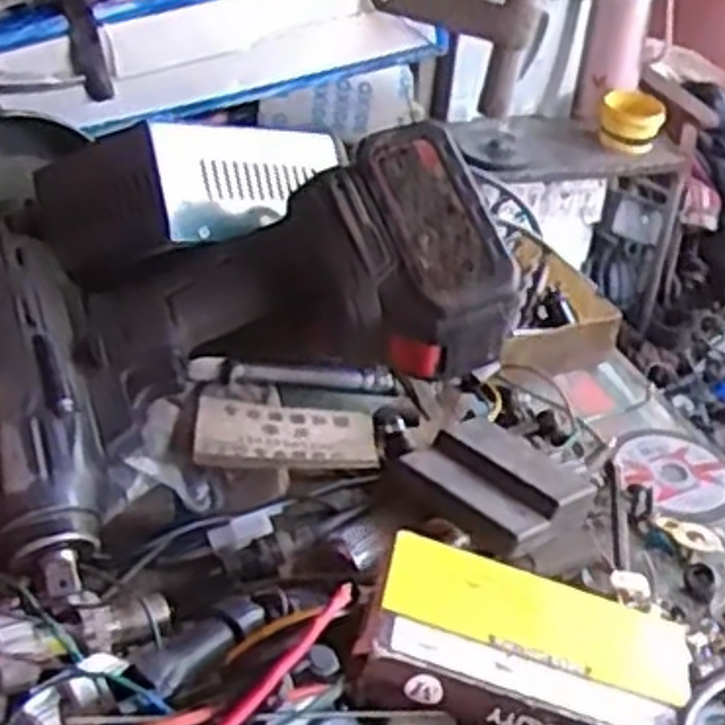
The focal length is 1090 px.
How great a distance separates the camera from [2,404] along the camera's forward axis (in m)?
0.471

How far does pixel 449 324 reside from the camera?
48.9 centimetres

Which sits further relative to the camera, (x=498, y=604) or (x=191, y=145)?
(x=191, y=145)

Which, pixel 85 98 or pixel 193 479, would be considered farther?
pixel 85 98

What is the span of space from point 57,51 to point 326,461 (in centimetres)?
33.3

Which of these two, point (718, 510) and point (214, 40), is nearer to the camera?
point (718, 510)

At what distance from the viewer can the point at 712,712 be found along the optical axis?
474 mm

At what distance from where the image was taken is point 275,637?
42.9cm

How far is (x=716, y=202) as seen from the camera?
227.8 centimetres

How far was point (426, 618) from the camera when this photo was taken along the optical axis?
1.450 ft

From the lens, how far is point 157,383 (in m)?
0.500

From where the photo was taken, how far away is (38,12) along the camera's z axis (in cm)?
68.1

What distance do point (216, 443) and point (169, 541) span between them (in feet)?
0.166

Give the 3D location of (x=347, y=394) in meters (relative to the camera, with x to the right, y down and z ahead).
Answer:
(-0.008, 0.017, 0.596)

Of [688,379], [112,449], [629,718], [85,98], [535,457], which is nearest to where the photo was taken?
[629,718]

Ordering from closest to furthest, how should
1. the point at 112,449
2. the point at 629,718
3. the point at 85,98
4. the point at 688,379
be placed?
the point at 629,718, the point at 112,449, the point at 85,98, the point at 688,379

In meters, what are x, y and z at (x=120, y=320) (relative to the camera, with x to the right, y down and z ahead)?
(-0.110, -0.019, 0.510)

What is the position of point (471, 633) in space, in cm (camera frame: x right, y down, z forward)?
(4.4, 11.0, 44.2)

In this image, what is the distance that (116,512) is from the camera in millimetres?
515

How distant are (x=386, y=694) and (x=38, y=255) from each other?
260mm

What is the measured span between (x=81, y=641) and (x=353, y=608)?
114 millimetres

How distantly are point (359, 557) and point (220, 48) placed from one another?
15.13 inches

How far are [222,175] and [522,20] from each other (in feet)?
0.973
